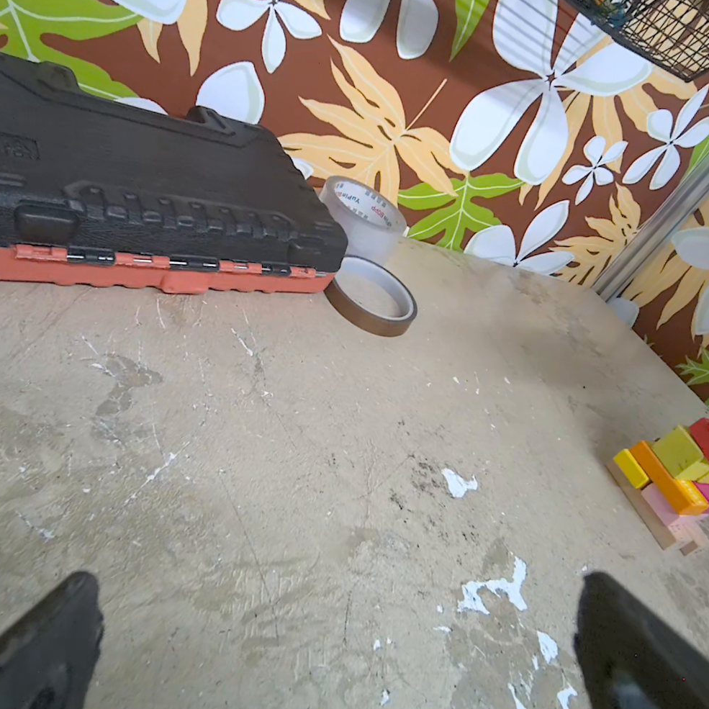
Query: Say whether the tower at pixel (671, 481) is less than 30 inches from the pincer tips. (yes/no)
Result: yes
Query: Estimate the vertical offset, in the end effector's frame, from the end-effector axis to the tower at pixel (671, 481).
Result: 7.3 inches down
